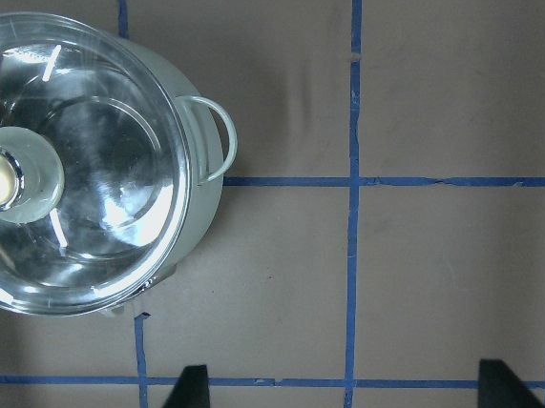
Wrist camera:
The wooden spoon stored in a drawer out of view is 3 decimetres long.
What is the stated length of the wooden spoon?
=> The wooden spoon is stated to be 3 decimetres long.
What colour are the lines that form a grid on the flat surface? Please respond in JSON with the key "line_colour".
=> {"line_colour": "blue"}
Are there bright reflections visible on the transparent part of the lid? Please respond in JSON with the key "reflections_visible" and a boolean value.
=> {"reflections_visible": true}
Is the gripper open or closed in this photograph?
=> The gripper is open.
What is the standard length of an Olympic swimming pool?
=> An Olympic swimming pool is 50 metres long.
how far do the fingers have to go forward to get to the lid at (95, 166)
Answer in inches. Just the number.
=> 11.7
